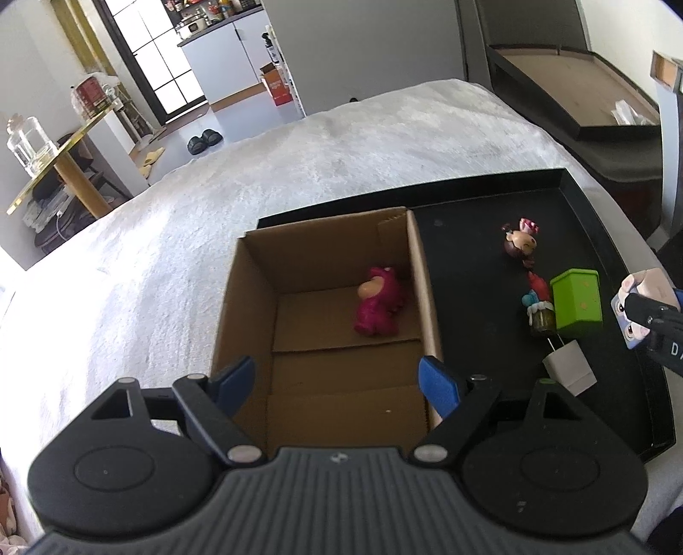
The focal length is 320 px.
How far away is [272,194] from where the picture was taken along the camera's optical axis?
1.554 feet

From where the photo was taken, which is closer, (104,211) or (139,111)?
(104,211)

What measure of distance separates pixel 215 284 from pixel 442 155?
361mm

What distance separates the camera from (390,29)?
1.082 metres

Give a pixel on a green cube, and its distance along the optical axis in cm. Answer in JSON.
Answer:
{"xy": [576, 299], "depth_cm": 20.4}

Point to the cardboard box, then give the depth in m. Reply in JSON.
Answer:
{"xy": [252, 299], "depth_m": 0.266}

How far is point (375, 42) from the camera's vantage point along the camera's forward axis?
3.713 ft

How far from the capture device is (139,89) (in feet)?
6.923

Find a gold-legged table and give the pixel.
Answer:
(64, 158)

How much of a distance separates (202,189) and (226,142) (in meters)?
1.393

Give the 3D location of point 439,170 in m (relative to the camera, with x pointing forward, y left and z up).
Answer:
(0.398, -0.140, 0.157)

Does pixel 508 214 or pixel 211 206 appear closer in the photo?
pixel 508 214

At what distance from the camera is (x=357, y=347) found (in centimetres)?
27.3

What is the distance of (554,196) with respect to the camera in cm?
31.1

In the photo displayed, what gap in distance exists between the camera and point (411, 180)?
1.322 ft

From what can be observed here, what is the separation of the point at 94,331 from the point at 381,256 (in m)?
0.470

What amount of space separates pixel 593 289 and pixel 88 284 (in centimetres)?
78.4

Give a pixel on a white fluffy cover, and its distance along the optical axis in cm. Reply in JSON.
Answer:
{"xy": [214, 205], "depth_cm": 50.8}

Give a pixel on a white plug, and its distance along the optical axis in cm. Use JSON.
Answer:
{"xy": [570, 367], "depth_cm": 20.0}

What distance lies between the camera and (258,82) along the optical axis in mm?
2097

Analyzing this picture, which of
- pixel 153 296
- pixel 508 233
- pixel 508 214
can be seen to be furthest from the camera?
pixel 153 296

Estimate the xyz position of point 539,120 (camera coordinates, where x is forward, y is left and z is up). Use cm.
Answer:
(45.7, -38.9, 31.6)
